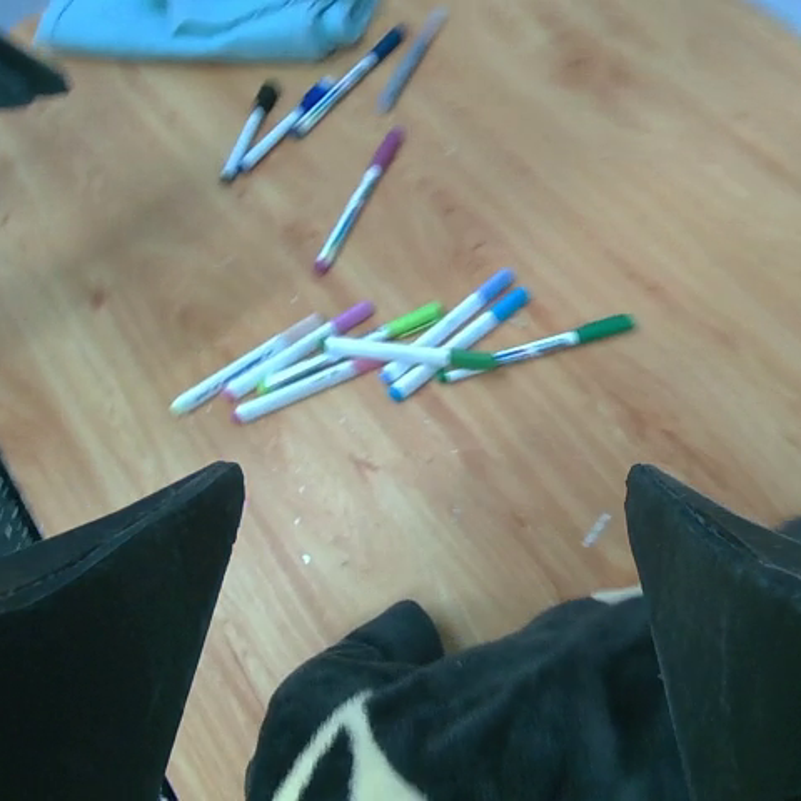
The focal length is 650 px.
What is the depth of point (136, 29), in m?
0.58
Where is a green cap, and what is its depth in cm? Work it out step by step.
Location: (424, 316)
Edge pixels: (389, 333), (441, 308)
Apparent size = √((441 - 389)² + (333 - 308)²) = 58 px
Real size ≈ 4.2 cm
Distance = focal length × real size / apparent size = 650 × 4.2 / 58 = 47.1 cm
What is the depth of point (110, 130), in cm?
57.3
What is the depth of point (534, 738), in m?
0.23
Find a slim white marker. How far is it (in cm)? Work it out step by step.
Location: (209, 387)
Edge pixels: (171, 411), (322, 317)
Apparent size = √((322 - 171)² + (411 - 317)²) = 178 px
Real size ≈ 12.7 cm
Distance = focal length × real size / apparent size = 650 × 12.7 / 178 = 46.4 cm
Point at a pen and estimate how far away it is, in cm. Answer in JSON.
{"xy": [394, 137], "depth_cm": 53.0}
